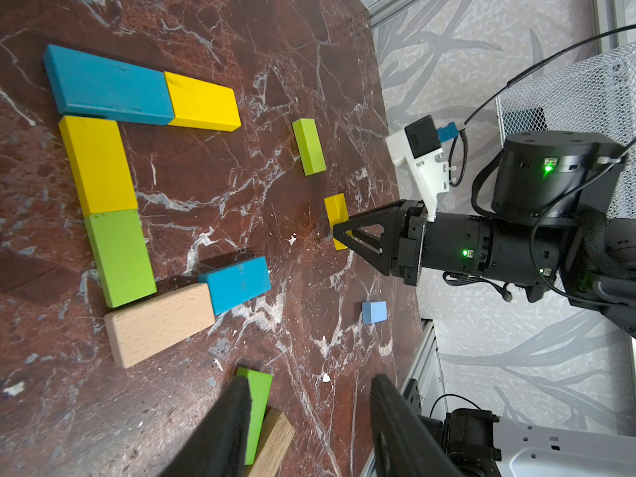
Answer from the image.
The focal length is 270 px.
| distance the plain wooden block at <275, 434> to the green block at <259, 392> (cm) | 4.2 |
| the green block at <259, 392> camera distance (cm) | 21.9 |
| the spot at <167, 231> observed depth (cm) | 18.6 |
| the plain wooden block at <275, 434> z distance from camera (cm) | 22.9 |
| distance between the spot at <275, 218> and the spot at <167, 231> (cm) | 11.2 |
